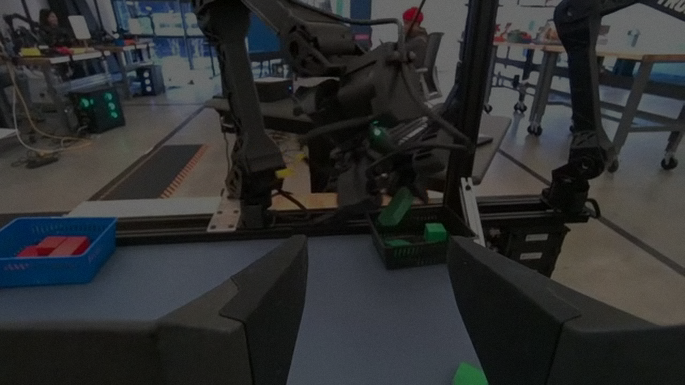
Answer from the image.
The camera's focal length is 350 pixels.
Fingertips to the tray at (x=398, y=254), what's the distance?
approx. 42.9 cm

